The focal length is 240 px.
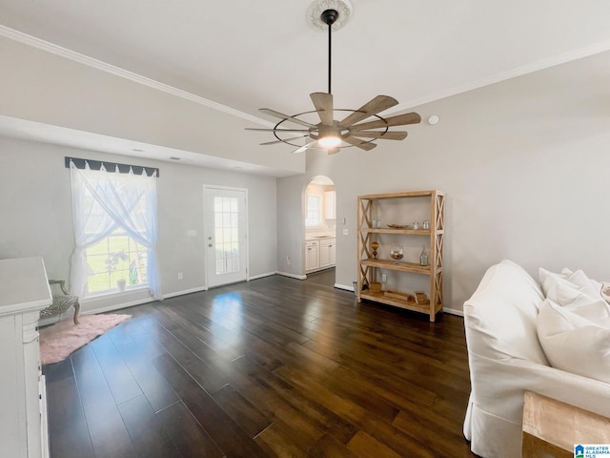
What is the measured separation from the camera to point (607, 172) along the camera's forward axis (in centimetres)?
258

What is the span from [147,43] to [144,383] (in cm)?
325

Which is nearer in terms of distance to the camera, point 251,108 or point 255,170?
point 251,108

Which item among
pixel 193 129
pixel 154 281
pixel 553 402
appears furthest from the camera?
pixel 154 281

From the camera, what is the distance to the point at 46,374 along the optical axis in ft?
7.47

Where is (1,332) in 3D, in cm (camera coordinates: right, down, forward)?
(-104, 35, 83)

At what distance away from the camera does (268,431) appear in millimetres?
1679

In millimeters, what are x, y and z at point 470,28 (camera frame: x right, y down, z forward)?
(1549, -1879, 2285)

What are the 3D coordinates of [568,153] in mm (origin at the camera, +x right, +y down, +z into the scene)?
(2983, -858, 2762)

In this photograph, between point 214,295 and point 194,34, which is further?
point 214,295

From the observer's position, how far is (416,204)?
3875 mm

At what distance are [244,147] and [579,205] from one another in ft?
14.8

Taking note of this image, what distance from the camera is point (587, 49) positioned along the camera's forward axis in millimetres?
2604

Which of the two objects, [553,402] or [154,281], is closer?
[553,402]

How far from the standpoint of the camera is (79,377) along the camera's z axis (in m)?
2.26

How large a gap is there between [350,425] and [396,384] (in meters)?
0.63

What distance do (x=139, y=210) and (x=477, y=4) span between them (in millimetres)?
4907

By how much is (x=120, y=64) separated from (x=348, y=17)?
2.56 meters

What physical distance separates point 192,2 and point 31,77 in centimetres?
184

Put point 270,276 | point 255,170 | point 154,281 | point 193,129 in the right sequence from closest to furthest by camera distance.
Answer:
1. point 193,129
2. point 154,281
3. point 255,170
4. point 270,276

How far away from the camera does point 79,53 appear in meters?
2.59

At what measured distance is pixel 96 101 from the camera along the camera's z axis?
9.04 feet

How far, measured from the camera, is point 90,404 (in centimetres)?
194
